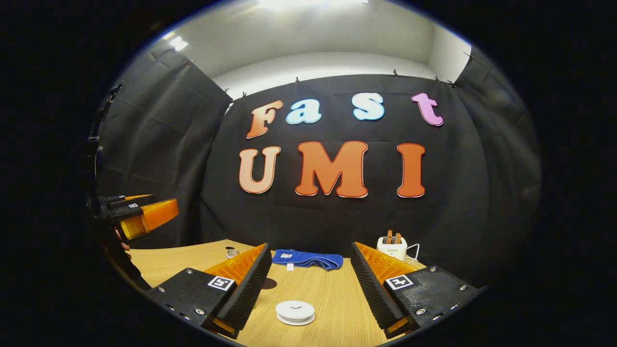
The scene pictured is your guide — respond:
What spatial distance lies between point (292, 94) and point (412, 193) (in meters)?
1.133

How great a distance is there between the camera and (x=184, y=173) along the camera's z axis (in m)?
0.815

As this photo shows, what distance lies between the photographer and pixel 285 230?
0.784 metres

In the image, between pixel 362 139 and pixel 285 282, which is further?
pixel 362 139

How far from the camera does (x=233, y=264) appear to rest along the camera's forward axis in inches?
3.65

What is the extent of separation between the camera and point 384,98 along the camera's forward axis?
798 millimetres

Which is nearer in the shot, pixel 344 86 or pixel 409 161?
pixel 409 161

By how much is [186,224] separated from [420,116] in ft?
5.610

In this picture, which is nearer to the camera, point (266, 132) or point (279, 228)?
point (279, 228)

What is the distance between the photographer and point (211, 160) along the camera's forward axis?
105.9 centimetres

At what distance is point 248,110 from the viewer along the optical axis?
1153mm

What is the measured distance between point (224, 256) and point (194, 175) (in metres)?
0.717

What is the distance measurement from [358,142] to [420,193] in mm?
435

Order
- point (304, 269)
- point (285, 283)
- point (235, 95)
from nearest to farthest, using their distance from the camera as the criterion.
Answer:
point (285, 283), point (304, 269), point (235, 95)

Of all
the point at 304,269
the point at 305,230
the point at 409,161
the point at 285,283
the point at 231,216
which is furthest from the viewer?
the point at 231,216

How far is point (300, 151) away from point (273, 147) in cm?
18.5

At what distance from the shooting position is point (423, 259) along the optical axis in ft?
1.670

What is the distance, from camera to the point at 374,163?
0.710m

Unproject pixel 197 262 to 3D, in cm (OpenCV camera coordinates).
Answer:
(-48.9, 41.9, 42.7)

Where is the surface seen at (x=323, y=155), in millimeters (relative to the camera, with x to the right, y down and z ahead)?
(72, -135, 807)

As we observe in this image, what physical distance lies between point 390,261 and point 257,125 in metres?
1.172

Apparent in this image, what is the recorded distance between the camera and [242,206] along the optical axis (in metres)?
0.874

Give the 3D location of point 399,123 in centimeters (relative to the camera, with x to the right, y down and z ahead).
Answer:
(50.6, -35.4, 71.1)
